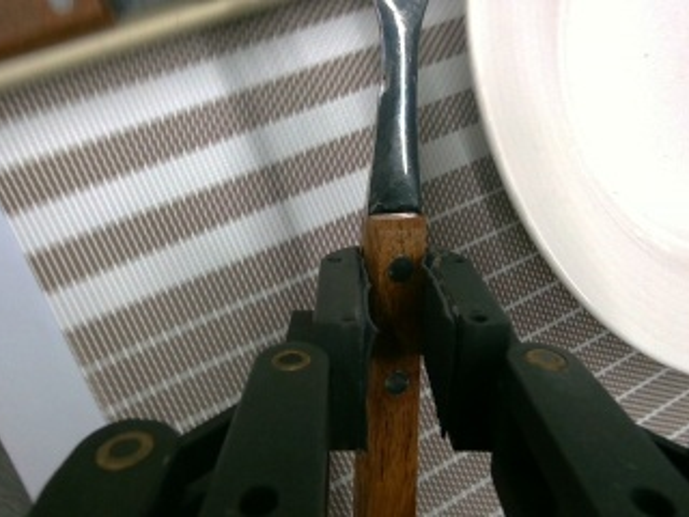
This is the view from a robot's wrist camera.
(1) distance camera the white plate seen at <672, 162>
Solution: I'd say 16.1 cm.
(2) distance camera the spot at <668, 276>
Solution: I'd say 13.8 cm.
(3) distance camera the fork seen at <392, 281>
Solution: I'd say 9.3 cm.
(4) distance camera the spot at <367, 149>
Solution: I'd say 14.4 cm.
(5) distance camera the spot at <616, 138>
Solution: I'd say 15.6 cm.
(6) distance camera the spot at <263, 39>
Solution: I'd say 13.7 cm.
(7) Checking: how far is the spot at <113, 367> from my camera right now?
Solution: Roughly 13.0 cm.
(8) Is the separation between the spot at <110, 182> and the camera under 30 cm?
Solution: yes
